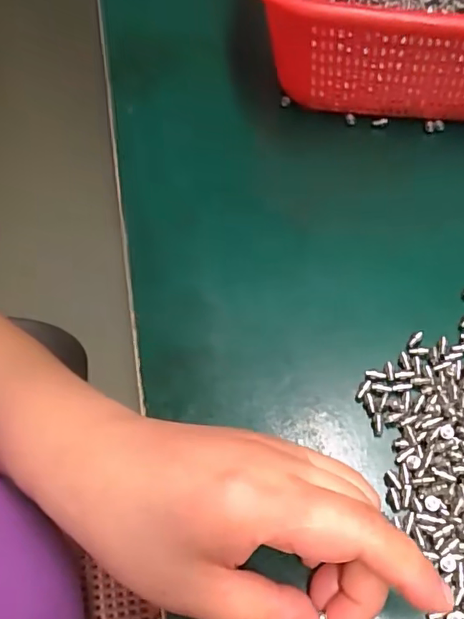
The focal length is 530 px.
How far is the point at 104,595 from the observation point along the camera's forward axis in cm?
33.0

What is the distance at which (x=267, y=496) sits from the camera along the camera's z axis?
16.2 centimetres

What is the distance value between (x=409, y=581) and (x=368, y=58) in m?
0.28

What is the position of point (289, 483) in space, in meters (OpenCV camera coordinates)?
(0.019, 0.058, 0.165)

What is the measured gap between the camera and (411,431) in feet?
0.73

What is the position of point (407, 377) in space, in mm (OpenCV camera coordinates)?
(85, 34, 242)

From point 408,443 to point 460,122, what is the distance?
229 millimetres

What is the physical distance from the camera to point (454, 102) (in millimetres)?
333

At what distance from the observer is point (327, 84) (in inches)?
13.39

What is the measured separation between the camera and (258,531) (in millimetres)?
158

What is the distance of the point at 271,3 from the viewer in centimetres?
30.8

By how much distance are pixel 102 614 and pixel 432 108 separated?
0.38m

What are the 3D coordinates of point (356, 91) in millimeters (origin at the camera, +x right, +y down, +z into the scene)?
(80, -126, 338)

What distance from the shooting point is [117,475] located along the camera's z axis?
0.603 feet

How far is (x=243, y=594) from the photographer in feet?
0.56
